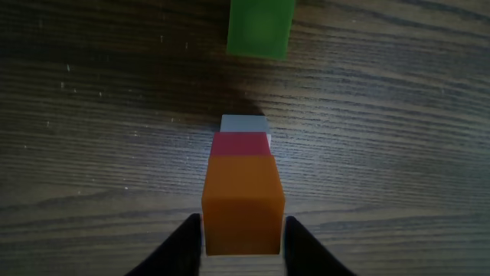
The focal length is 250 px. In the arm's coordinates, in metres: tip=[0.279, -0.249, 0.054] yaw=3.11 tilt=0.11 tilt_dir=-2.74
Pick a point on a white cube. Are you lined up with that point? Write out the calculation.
White cube: pixel (245, 122)
Going straight down, the gripper lands at: (240, 230)
Gap right in the picture ≈ 0.005 m
Gap up in the picture ≈ 0.023 m
Picture right, in the arm's axes = (cos(yaw), sin(yaw)) = (cos(3.11), sin(3.11)) = (-1.000, 0.032)
Picture up, in the arm's axes = (-sin(yaw), cos(yaw)) = (-0.032, -1.000)
Move = gap right × picture right + gap up × picture up = 0.005 × (-1.000, 0.032) + 0.023 × (-0.032, -1.000) = (-0.006, -0.023) m
Target = tip + move = (0.279, -0.249) + (-0.006, -0.023) = (0.273, -0.272) m
Length of the move = √((-0.006)² + (-0.023)²) = 0.024 m
Lined up (within 0.02 m)? 0.024 ≥ 0.02, so no
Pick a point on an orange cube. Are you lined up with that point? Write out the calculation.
Orange cube: pixel (243, 201)
Going straight down, the gripper lands at: (240, 230)
Gap right in the picture ≈ 0.001 m
Gap up in the picture ≈ 0.020 m
Picture right, in the arm's axes = (cos(yaw), sin(yaw)) = (cos(3.11), sin(3.11)) = (-1.000, 0.032)
Picture up, in the arm's axes = (-sin(yaw), cos(yaw)) = (-0.032, -1.000)
Move = gap right × picture right + gap up × picture up = 0.001 × (-1.000, 0.032) + 0.020 × (-0.032, -1.000) = (-0.002, -0.020) m
Target = tip + move = (0.279, -0.249) + (-0.002, -0.020) = (0.277, -0.269) m
Length of the move = √((-0.002)² + (-0.020)²) = 0.02010 m
Lined up (within 0.02 m)? 0.02010 ≥ 0.02, so no
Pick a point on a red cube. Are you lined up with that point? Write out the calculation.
Red cube: pixel (241, 144)
Going straight down, the gripper lands at: (240, 230)
Gap right in the picture ≈ 0.002 m
Gap up in the picture ≈ 0.025 m
Picture right, in the arm's axes = (cos(yaw), sin(yaw)) = (cos(3.11), sin(3.11)) = (-1.000, 0.032)
Picture up, in the arm's axes = (-sin(yaw), cos(yaw)) = (-0.032, -1.000)
Move = gap right × picture right + gap up × picture up = 0.002 × (-1.000, 0.032) + 0.025 × (-0.032, -1.000) = (-0.003, -0.025) m
Target = tip + move = (0.279, -0.249) + (-0.003, -0.025) = (0.276, -0.274) m
Length of the move = √((-0.003)² + (-0.025)²) = 0.025 m
Lined up (within 0.02 m)? 0.025 ≥ 0.02, so no
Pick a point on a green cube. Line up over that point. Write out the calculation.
Green cube: pixel (260, 27)
Going straight down, the gripper lands at: (240, 230)
Gap right in the picture ≈ 0.011 m
Gap up in the picture ≈ 0.071 m
Picture right, in the arm's axes = (cos(yaw), sin(yaw)) = (cos(3.11), sin(3.11)) = (-1.000, 0.032)
Picture up, in the arm's axes = (-sin(yaw), cos(yaw)) = (-0.032, -1.000)
Move = gap right × picture right + gap up × picture up = 0.011 × (-1.000, 0.032) + 0.071 × (-0.032, -1.000) = (-0.013, -0.071) m
Target = tip + move = (0.279, -0.249) + (-0.013, -0.071) = (0.266, -0.320) m
Length of the move = √((-0.013)² + (-0.071)²) = 0.072 m
Lined up before moving (within 0.02 m)? 0.072 ≥ 0.02, so no
